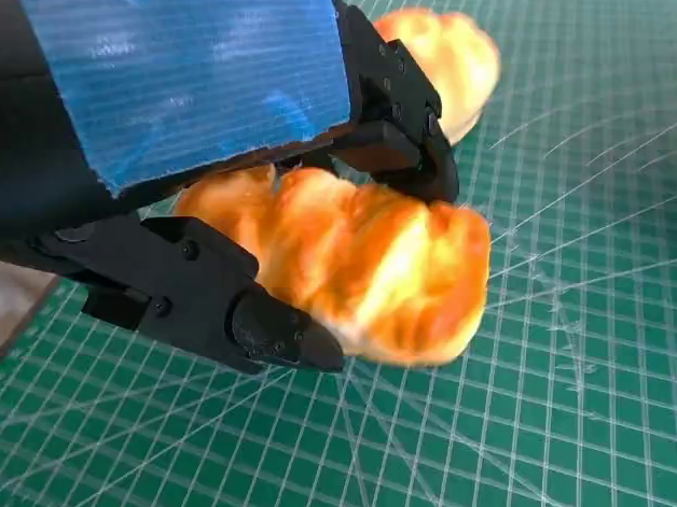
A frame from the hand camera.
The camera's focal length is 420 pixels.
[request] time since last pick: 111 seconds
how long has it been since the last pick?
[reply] it's been 111 seconds since the last pick.
[request] Find the distance between the surface at (181, 421) and the camera.
[reply] around 145mm
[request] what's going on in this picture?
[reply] a black robot gripper is over a golden-brown bread-like item on a gridded mat, with another one partly hidden behind it.
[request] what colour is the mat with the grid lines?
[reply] green with pale lines
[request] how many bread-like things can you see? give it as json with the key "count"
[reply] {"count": 2}
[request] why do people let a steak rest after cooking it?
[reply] resting helps the meat hold on to its juices when it's cut.
